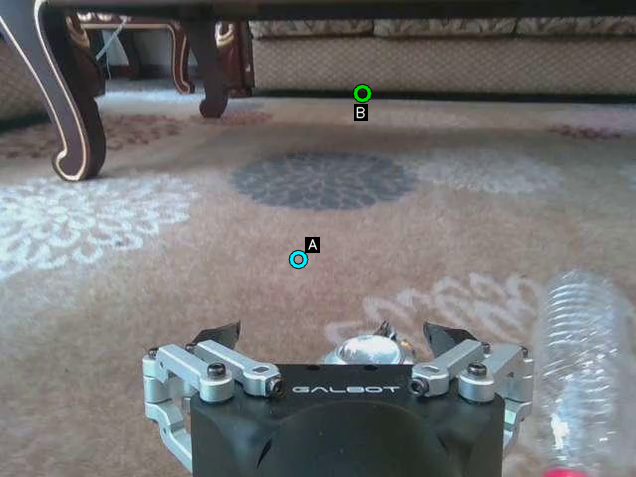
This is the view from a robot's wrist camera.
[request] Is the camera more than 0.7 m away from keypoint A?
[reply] No.
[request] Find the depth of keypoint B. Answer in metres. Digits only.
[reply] 1.744
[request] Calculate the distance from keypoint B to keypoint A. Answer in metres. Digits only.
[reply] 1.451
